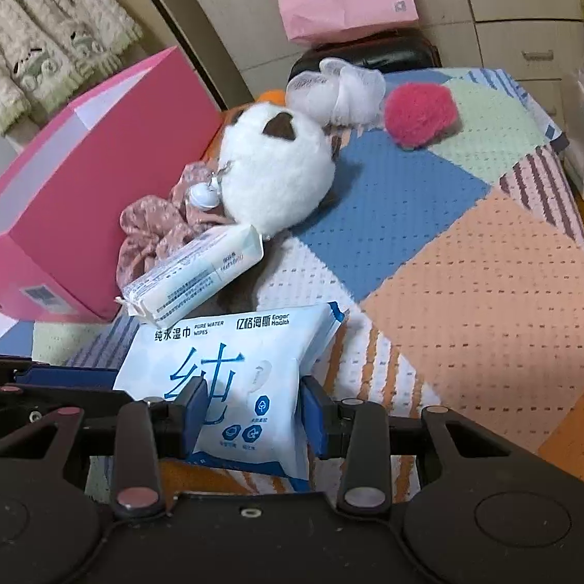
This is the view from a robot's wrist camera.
> Moving the center of a region of interest from the red pompom over to the white plush toy, is the horizontal move to the left or right?
a. right b. left
b.
> If a function returns true when its first argument is nearer the camera, does `check(the light blue wet wipes pack seen at (235, 375), the red pompom)` return true?
a. yes b. no
a.
> A crop window is centered on the light blue wet wipes pack seen at (235, 375). To re-center it on the red pompom, which way should it slide, left or right?
a. right b. left
a.
> Would tapping the pink box seen at (91, 199) from the right move it closer to the middle of the image?
a. no b. yes
a.
> In top-left-origin pixel coordinates, is the y of the red pompom minus the y of the smaller white tissue pack seen at (194, 272) positive or negative?
a. negative b. positive
a.
